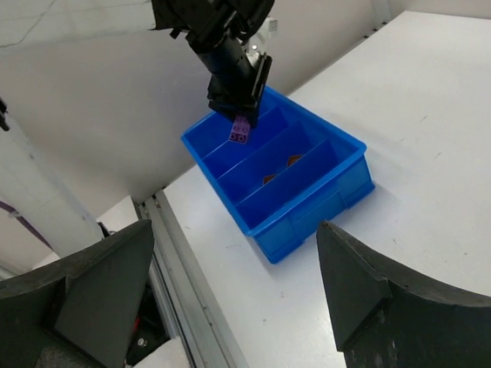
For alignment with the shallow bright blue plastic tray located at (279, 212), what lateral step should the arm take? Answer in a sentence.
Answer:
That's 0.045m right.
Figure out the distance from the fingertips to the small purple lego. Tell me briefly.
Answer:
Close to 0.445m.
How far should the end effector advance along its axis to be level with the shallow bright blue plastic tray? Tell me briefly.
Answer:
Around 0.173m to go.
